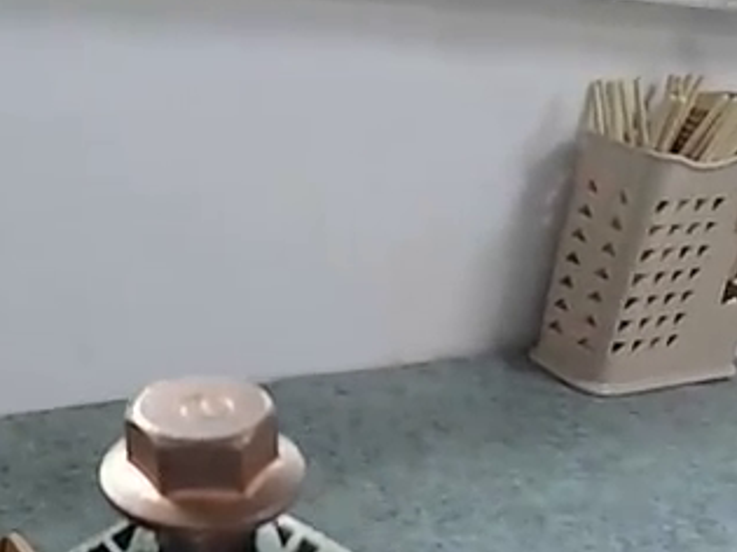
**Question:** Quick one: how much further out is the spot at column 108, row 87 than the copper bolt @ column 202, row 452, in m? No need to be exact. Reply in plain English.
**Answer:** It's 0.39 m farther away.

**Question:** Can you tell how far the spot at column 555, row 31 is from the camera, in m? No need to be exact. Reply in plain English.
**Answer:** About 0.65 m from the camera.

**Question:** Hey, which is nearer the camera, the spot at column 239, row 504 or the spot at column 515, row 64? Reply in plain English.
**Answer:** The nearer one is the spot at column 239, row 504.

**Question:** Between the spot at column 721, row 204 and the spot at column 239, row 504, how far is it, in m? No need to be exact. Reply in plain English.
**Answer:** Around 0.61 m, point to point.

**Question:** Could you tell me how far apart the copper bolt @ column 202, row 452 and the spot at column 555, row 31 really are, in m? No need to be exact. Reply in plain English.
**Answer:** It's about 0.58 m.

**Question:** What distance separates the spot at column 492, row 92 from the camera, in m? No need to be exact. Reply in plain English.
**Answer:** 0.64 m.

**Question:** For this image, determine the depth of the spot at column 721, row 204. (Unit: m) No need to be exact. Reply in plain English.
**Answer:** Maybe 0.67 m.

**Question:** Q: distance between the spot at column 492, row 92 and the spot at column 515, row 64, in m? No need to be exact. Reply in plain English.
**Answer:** Looks like 0.02 m.

